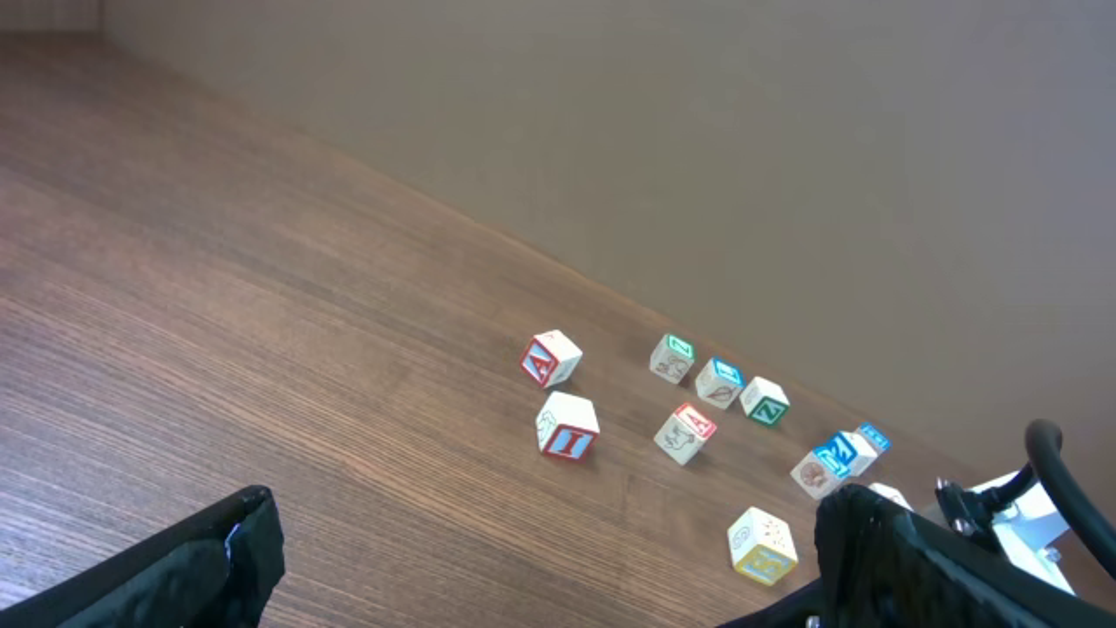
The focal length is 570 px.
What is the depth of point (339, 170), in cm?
57.0
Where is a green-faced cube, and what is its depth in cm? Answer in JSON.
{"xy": [764, 402], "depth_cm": 52.5}
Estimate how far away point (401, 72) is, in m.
0.564
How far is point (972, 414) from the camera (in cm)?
65.0
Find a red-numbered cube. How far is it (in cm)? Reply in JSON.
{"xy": [551, 356], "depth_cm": 41.3}
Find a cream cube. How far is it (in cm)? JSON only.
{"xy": [761, 543], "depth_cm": 34.5}
